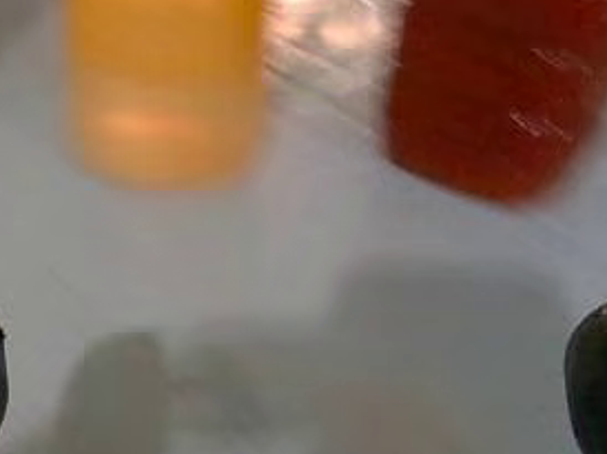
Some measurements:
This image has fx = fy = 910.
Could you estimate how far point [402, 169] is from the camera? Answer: 23.8cm
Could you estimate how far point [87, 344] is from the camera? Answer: 17.0cm
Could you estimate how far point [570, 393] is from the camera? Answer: 10.4cm
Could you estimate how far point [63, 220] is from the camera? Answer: 20.4cm
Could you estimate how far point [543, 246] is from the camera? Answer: 21.4cm
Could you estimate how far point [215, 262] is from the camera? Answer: 19.6cm
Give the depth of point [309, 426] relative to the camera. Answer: 15.8cm
